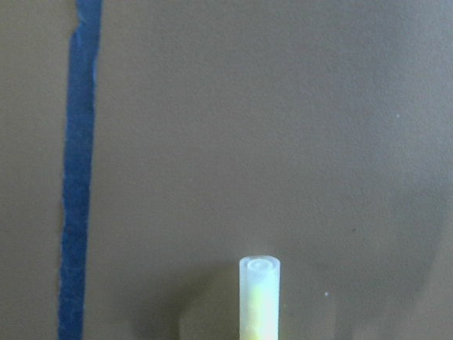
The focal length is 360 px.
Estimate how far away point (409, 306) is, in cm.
15.8
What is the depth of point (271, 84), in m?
0.133
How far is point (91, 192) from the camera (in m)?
0.137
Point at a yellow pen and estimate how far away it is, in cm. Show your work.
Position in the image: (259, 271)
Edges: (240, 317), (278, 317)
Span in the image = 278 - 240 = 38 px
Real span ≈ 1.5 cm
Depth = focal length · real span / span in the image = 360 · 1.5 / 38 = 14.2 cm
